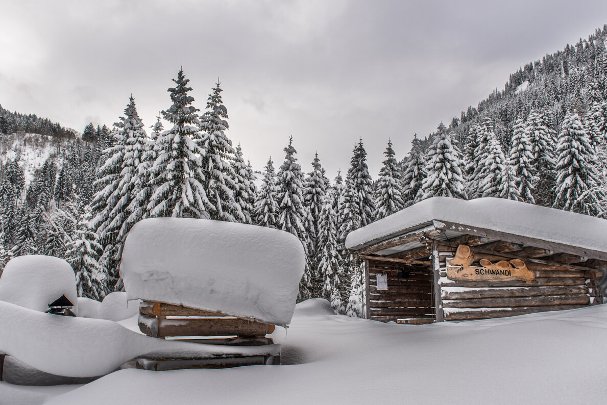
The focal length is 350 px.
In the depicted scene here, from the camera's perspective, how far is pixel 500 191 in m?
27.8

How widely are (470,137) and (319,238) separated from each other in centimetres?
2446

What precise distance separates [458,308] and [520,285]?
1860 millimetres

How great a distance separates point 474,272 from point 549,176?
3409cm

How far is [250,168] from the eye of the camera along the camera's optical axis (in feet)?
100

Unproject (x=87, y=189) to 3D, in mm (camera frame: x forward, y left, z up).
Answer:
(58954, 36969, 2197)

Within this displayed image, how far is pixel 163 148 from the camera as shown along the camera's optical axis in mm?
18382

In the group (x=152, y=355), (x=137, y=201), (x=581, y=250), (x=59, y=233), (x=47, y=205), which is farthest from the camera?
(x=47, y=205)

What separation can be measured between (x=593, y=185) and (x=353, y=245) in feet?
95.0

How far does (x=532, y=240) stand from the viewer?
7.36 meters

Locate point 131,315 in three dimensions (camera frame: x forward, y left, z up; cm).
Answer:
(1107, 558, -368)

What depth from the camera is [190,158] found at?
17.9 meters

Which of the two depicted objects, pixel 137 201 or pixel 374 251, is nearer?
pixel 374 251

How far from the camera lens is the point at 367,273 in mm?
10696

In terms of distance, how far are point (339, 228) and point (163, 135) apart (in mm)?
15376

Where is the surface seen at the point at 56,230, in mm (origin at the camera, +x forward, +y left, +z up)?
(31534, 22704, -2564)

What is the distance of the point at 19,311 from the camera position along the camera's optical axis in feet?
14.1

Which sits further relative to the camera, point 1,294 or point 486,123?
point 486,123

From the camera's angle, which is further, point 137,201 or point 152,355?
point 137,201

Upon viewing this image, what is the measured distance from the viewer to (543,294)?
8455 millimetres

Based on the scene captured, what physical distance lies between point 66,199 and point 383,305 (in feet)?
263

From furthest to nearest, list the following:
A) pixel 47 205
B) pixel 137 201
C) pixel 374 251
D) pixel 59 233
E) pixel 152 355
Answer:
1. pixel 47 205
2. pixel 59 233
3. pixel 137 201
4. pixel 374 251
5. pixel 152 355

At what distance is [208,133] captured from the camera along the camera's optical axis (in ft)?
67.4
